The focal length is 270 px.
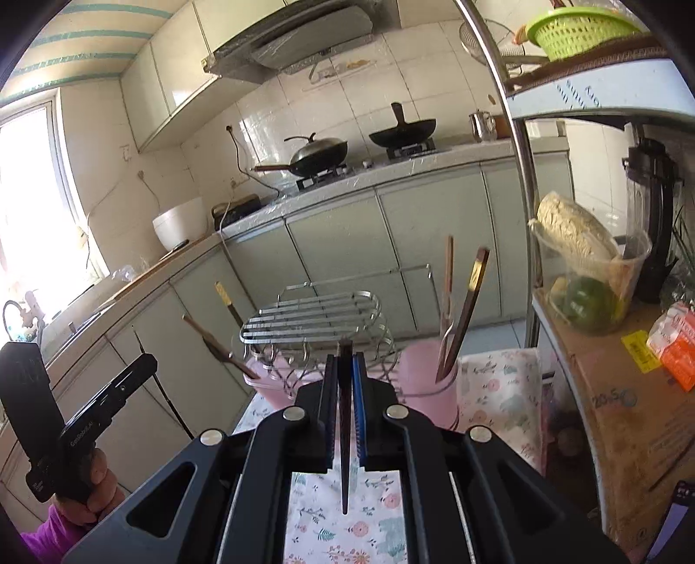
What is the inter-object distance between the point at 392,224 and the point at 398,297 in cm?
32.1

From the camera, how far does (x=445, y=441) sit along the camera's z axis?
7.1 centimetres

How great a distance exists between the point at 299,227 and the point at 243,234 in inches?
11.33

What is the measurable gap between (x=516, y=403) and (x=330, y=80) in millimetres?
1607

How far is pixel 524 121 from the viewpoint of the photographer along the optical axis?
0.32 metres

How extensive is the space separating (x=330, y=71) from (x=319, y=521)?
5.749 ft

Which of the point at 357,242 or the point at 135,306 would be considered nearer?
the point at 135,306

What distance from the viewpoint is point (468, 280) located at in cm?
99.8

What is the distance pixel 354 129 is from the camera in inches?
49.84

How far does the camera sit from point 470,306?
0.21 m

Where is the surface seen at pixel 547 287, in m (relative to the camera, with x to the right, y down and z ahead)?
(0.402, -0.016, 0.425)

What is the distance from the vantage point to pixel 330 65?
107.2cm

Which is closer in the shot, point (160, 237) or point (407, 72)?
point (407, 72)

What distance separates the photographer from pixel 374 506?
26.5 centimetres

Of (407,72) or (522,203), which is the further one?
(407,72)

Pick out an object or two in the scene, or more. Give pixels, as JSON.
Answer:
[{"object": "dark chopstick", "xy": [345, 417]}, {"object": "rack", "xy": [313, 321]}]

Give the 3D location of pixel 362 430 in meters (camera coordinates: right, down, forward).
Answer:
(0.005, 0.041, 0.074)

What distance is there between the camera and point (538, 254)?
435 millimetres
